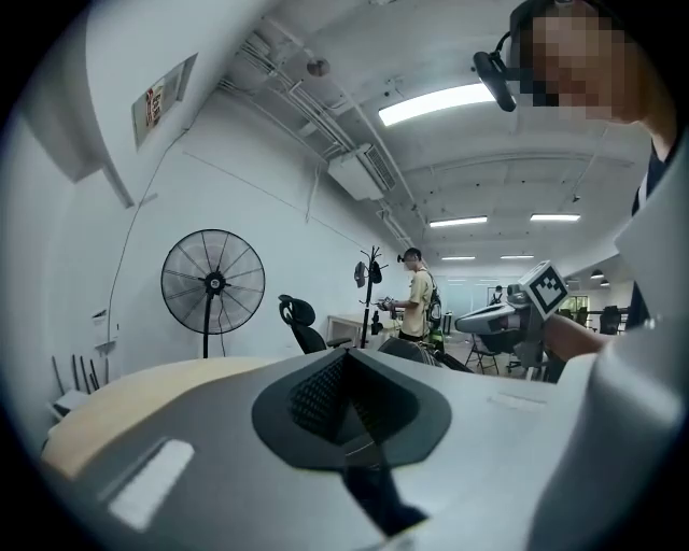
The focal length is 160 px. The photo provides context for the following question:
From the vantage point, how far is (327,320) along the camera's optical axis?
2450mm

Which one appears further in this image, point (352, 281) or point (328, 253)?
point (352, 281)

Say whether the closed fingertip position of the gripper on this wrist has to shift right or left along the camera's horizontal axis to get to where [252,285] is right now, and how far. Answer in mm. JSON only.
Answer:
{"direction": "left", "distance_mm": 784}

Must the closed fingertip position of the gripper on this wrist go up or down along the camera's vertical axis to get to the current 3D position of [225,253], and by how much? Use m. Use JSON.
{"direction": "up", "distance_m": 0.188}

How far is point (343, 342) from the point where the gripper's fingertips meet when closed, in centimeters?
142.3

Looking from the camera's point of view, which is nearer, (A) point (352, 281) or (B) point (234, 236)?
(B) point (234, 236)

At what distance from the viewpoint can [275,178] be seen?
168.7 cm

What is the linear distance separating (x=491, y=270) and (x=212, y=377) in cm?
665.4

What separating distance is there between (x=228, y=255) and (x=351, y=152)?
1.999m

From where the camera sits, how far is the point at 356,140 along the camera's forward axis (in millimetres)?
2051

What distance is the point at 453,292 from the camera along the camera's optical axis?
4.930 meters

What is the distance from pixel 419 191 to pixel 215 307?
3.958 metres

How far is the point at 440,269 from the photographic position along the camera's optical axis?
5.358m

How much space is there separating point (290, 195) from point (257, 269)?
1.135 meters

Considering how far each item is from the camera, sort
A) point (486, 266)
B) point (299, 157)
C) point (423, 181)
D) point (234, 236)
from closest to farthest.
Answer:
point (234, 236) < point (299, 157) < point (423, 181) < point (486, 266)

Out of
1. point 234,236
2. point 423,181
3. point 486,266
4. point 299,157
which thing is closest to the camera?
point 234,236

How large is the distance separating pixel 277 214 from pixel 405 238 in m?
3.106

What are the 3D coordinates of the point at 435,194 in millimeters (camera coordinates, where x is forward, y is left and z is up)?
(3172, -1998, 1725)

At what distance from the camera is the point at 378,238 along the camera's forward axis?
12.315ft

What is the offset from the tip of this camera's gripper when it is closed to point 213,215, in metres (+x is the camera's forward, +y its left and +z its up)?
(1.096, 1.228, 0.563)

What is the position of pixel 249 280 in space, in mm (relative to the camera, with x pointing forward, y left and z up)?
(1215, 797, -77)

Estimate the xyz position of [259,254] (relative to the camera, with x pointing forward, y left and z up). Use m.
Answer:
(1.607, 0.920, 0.176)

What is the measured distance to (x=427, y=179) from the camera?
9.185ft

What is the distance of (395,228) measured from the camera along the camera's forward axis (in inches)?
136.68

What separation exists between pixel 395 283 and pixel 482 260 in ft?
10.821

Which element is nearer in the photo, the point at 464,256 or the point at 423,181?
the point at 423,181

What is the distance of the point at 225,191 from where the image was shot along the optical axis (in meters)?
1.268
